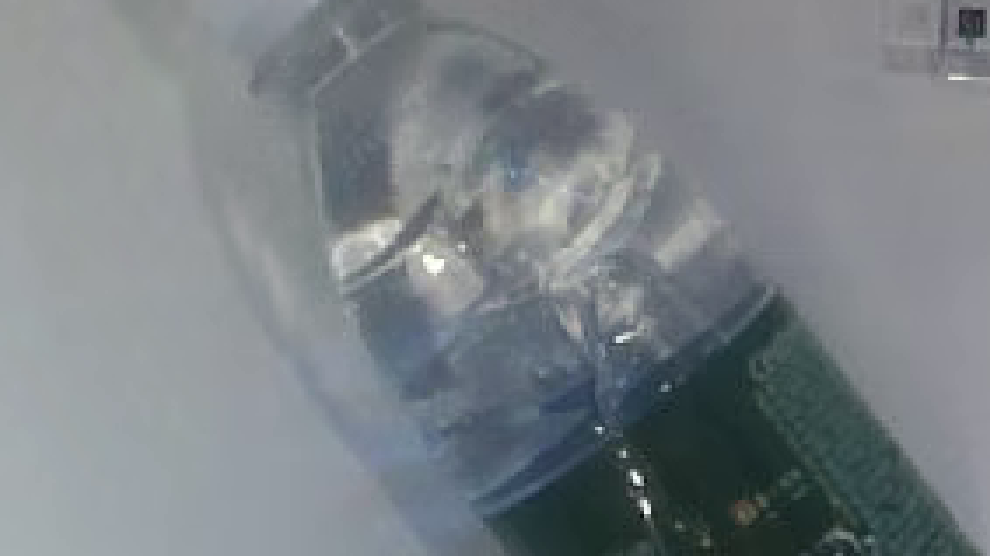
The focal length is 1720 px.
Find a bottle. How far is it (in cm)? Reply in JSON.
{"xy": [624, 400], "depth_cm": 25.0}
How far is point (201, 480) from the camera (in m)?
0.29
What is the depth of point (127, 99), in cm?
29.6
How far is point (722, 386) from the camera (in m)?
0.25
